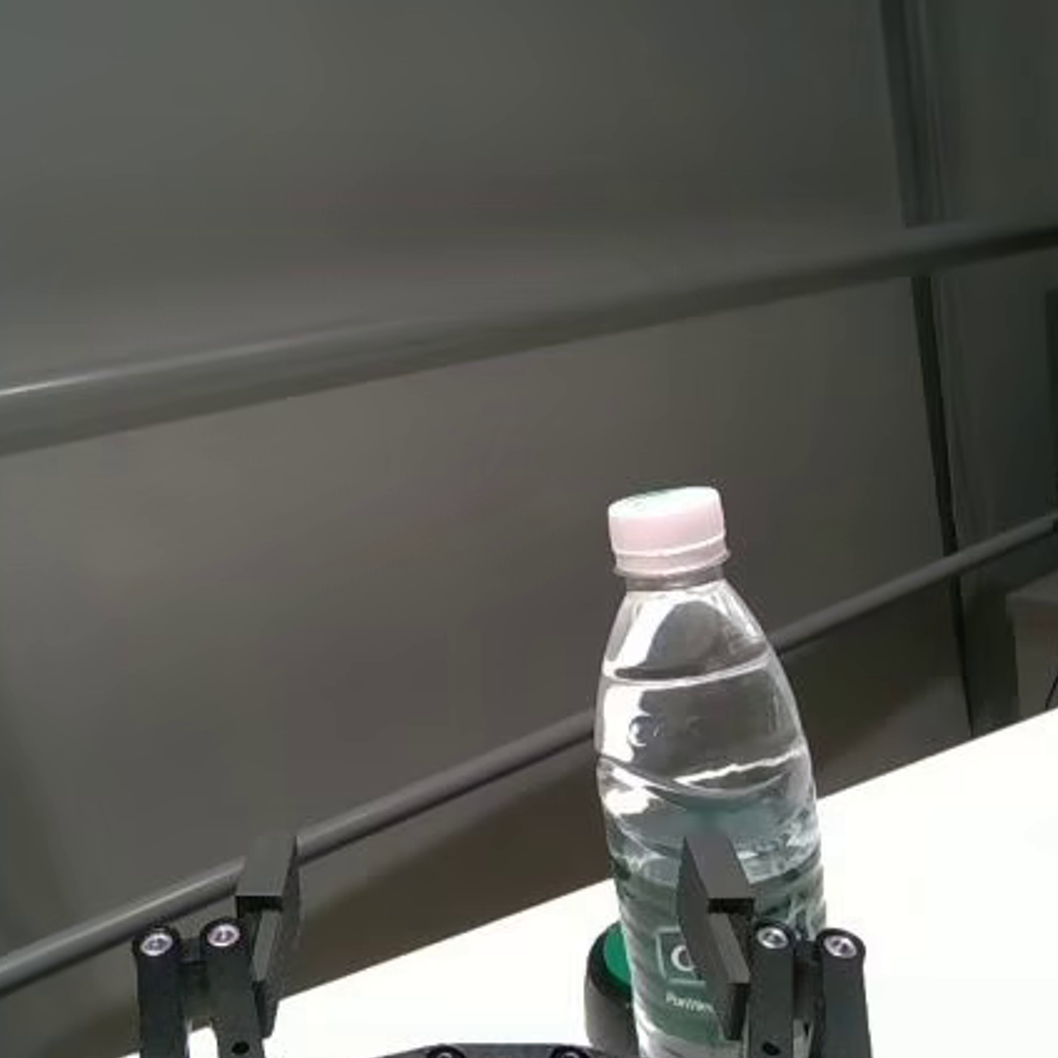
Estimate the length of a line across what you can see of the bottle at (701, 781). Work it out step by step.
Physical span ≈ 5.9 cm
Opposite edges: (603, 796), (810, 766)
Span in pixels = √((810 - 603)² + (796 - 766)²) = 209 px
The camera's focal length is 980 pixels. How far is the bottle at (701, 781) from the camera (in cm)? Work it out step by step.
Depth = focal length · physical span / span in pixels = 980 · 5.9 / 209 = 27.7 cm
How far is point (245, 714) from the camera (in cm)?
88.6
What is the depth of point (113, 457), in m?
0.807
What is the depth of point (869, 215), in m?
1.192
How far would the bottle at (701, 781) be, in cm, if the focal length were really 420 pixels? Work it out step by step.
Depth = focal length · physical span / span in pixels = 420 · 5.9 / 209 = 11.9 cm
